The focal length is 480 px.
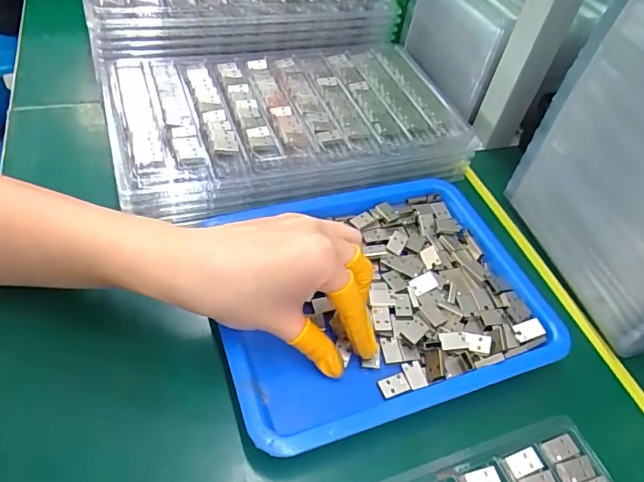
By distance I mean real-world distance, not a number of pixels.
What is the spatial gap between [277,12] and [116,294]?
0.29 metres

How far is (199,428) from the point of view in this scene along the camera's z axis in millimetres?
273

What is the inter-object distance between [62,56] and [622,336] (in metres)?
0.59

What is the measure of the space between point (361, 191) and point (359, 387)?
0.15m

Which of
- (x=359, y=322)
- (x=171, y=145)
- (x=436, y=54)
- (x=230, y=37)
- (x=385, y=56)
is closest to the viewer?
(x=359, y=322)

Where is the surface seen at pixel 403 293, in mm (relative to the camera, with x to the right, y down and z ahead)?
(57, 37, 335)

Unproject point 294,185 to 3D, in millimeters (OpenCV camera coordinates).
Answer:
(-21, -43, 368)

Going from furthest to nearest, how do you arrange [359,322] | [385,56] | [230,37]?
[385,56], [230,37], [359,322]

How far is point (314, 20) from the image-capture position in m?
0.46

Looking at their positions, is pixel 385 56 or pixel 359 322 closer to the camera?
pixel 359 322

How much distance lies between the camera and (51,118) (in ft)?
1.51

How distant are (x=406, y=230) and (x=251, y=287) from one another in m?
0.17

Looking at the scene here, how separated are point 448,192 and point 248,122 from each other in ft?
0.57

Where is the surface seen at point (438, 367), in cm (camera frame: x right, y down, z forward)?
(7.3, 7.9, 29.8)

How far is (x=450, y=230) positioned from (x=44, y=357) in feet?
0.96

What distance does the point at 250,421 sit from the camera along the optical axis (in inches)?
9.98

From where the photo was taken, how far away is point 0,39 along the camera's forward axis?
1.09 metres

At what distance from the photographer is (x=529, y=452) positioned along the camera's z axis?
275 mm

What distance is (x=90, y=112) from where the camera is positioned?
18.32 inches

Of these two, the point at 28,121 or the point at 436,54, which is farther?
the point at 436,54

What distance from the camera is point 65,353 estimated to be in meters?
0.29

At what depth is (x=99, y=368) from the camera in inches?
11.41

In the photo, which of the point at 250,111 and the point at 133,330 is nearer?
the point at 133,330
